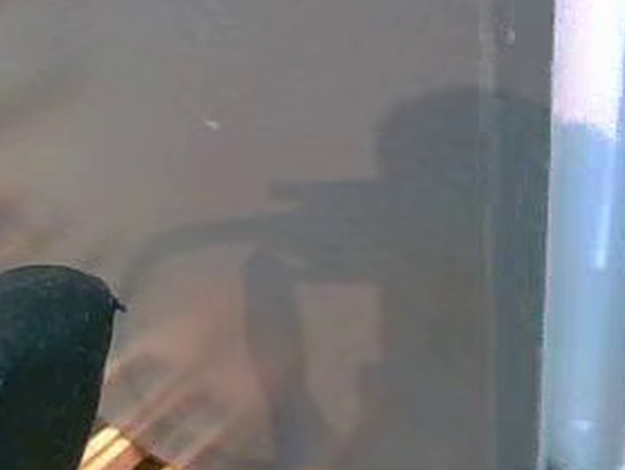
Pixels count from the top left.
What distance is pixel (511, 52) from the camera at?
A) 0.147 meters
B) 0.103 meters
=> A
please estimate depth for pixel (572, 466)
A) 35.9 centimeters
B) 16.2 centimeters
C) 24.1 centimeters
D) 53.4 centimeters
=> C
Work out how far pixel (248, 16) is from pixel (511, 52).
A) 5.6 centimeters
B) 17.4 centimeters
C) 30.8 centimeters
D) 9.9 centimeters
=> A
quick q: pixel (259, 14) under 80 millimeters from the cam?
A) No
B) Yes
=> A
